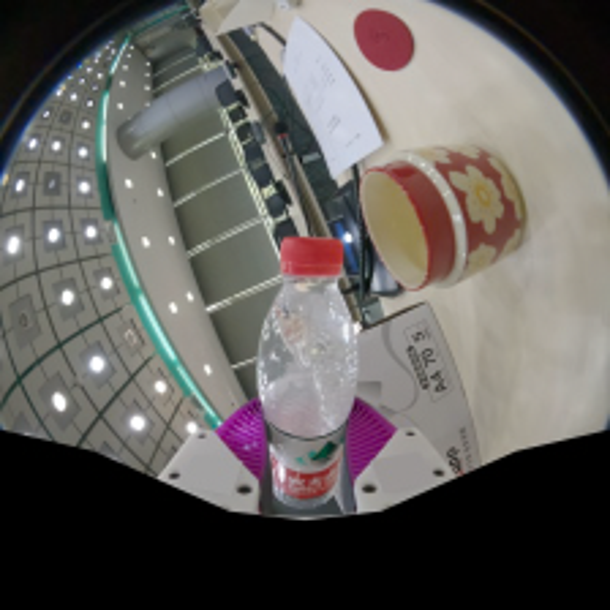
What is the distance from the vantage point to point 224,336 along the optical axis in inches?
199.95

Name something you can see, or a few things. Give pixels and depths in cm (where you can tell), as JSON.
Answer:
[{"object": "cup", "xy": [437, 219], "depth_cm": 9.1}, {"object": "red disc", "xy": [385, 39]}]

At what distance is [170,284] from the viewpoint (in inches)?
146.75

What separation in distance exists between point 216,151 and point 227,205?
156.0 cm

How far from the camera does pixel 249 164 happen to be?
4.381 metres

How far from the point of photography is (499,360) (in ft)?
0.551

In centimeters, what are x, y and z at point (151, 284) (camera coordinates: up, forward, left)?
(29.8, 312.5, 241.7)

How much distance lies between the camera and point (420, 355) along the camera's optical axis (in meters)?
0.279

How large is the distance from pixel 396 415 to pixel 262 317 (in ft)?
16.113

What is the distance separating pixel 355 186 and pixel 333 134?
97mm

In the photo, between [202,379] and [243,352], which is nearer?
[202,379]

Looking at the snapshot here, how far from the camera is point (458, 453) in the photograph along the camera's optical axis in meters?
0.231

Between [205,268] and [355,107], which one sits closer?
[355,107]

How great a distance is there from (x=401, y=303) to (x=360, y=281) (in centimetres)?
8.4

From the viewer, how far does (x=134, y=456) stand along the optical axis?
1.457 meters

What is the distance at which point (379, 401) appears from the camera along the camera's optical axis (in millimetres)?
269

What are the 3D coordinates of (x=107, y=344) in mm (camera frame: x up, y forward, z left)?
(-438, 1834, 2137)

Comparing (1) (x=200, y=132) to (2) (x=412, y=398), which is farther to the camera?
(1) (x=200, y=132)
